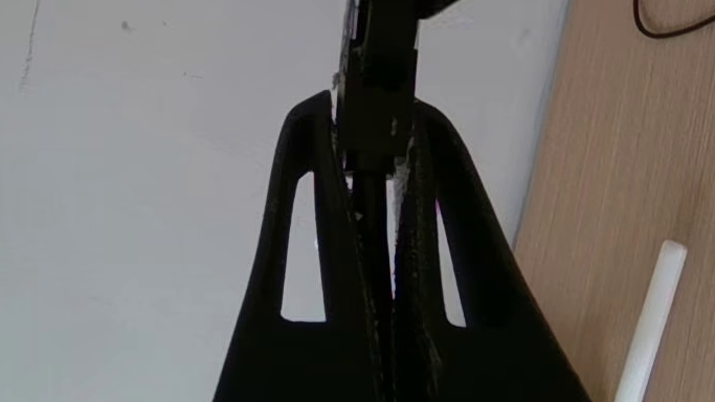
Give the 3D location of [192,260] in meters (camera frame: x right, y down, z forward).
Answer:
(-0.115, 0.040, 0.467)

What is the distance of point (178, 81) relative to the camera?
0.46 meters

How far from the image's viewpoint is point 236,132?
0.47m

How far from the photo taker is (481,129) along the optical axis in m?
0.55

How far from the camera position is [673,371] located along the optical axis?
1.348 feet

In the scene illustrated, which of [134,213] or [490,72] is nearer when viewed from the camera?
[134,213]

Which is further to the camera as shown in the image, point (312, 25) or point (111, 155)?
point (312, 25)

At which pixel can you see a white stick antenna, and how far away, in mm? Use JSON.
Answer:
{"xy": [647, 328], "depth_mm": 405}

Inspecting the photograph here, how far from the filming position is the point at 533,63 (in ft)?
1.86

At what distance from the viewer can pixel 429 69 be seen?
1.744 feet

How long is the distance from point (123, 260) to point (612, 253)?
0.33 m

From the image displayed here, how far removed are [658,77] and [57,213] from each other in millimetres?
412

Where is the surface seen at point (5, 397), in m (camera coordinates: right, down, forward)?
(-0.224, 0.125, 0.427)

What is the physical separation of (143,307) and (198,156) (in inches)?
4.26

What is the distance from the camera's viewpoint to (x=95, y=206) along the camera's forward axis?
1.447 ft

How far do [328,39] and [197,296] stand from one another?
0.682 ft

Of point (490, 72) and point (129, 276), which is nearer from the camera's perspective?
point (129, 276)

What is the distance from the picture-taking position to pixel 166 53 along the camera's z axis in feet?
1.49
